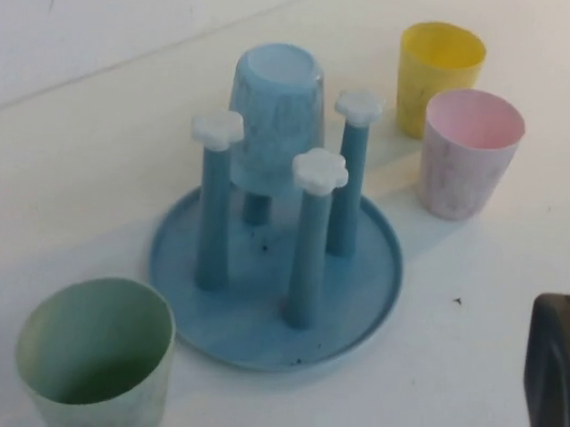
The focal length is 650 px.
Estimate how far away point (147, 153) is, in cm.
57.8
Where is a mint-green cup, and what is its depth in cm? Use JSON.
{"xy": [95, 346], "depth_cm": 39.0}
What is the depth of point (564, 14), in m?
0.844
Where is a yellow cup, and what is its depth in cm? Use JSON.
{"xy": [442, 55], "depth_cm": 63.1}
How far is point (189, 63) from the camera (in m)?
0.691
